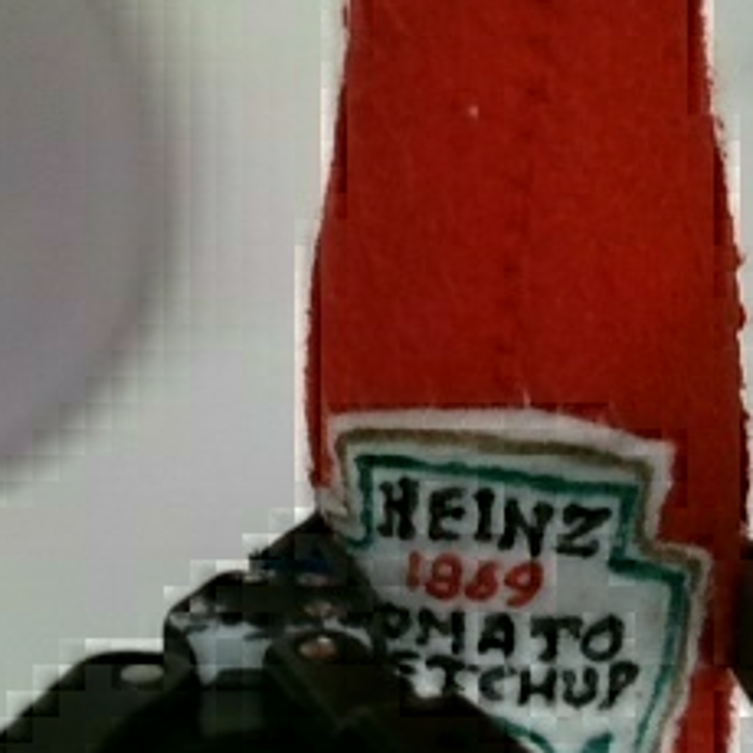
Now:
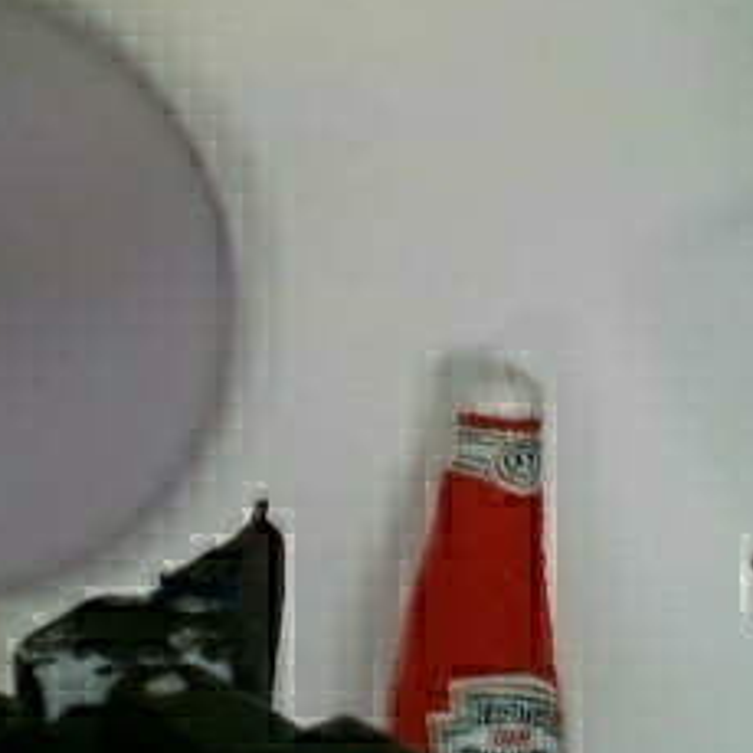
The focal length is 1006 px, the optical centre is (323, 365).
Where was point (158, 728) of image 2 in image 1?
on the gripper
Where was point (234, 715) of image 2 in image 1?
on the gripper
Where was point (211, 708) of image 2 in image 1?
on the gripper
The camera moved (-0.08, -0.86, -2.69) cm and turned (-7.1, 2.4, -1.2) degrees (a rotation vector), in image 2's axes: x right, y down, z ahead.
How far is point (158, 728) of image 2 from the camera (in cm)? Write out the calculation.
Match in image 1: it moves with the camera, so can't triangulate
Depth by eye ≈ 9.5 cm
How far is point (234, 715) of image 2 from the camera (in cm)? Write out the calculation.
Match in image 1: it moves with the camera, so can't triangulate
Depth by eye ≈ 9.5 cm
